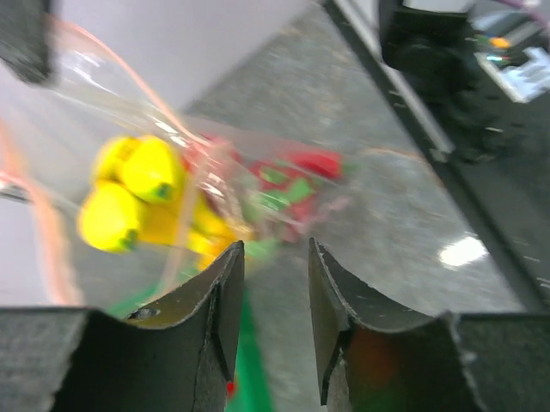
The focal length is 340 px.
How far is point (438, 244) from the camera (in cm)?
34.3
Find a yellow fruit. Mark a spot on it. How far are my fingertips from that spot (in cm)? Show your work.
Where the fingertips would meet: pixel (276, 249), depth: about 14.9 cm
Yellow fruit: pixel (112, 216), depth: about 16.1 cm
Forward = object depth - fingertip depth = 16.1 - 14.9 = 1.2 cm
Right of the fingertips: about -7.9 cm
Down from the fingertips: about -1.4 cm
Distance = sqrt(forward^2 + right^2 + down^2) = sqrt(1.2^2 + (-7.9)^2 + (-1.4)^2) = 8.1 cm
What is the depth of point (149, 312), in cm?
7.4
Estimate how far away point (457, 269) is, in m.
0.328
